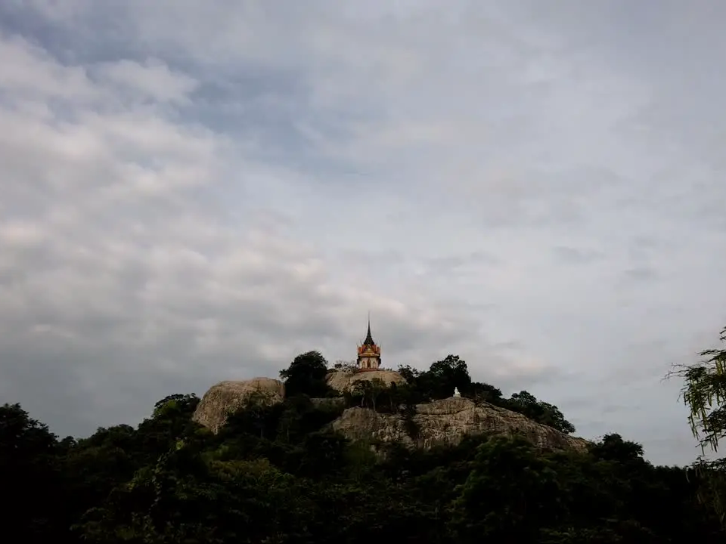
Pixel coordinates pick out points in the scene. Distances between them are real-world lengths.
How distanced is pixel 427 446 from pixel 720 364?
56778 mm

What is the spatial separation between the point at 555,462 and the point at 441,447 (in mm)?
28383

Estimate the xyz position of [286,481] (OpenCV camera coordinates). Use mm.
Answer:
(-4120, 11344, 39055)

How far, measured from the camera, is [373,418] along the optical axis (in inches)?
2891

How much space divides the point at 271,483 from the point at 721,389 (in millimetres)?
27240

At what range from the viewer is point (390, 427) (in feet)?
237

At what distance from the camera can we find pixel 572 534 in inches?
1034

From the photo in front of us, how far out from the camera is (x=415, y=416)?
75.1 m

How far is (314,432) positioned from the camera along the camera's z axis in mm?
65678

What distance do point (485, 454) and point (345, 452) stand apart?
117 ft

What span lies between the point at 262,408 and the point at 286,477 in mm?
39766

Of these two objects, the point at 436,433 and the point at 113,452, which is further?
the point at 436,433

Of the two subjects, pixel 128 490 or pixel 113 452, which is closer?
pixel 128 490

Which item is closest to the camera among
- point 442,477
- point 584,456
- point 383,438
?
point 442,477

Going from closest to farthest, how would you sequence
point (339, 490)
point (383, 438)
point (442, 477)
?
point (339, 490) < point (442, 477) < point (383, 438)

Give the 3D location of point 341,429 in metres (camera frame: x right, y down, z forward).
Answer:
(-2.10, 15.68, 71.49)

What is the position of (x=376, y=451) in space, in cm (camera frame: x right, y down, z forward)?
(135, 1690, 6747)

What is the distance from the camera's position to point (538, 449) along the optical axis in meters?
58.7

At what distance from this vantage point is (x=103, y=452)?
137ft

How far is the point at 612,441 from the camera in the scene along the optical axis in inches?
2209

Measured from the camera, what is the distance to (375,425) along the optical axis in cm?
7242

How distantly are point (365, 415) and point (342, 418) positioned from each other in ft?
7.94

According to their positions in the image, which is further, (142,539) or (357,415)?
(357,415)
